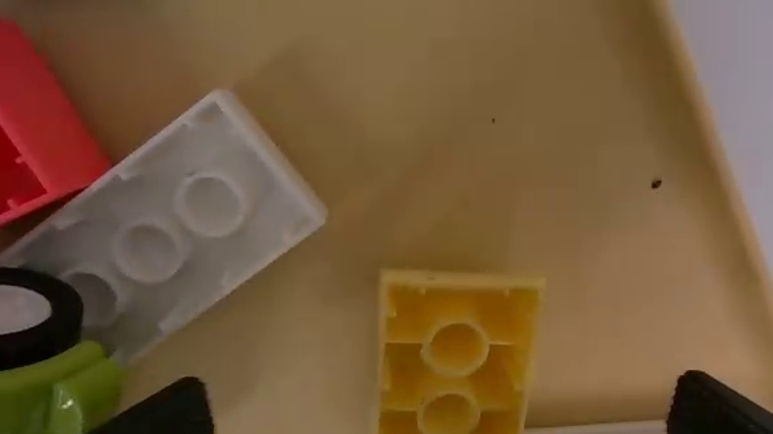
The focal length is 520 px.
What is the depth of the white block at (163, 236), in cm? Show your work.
Real size ≈ 3.2 cm
Endpoints: (111, 169), (214, 303)
Size in the image = √((214 - 111)² + (303 - 169)²) = 169 px
Distance from the camera = focal length · real size / size in the image = 520 · 3.2 / 169 = 9.8 cm
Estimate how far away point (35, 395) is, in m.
0.084
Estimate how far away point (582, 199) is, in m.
0.120
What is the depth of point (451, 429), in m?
0.108
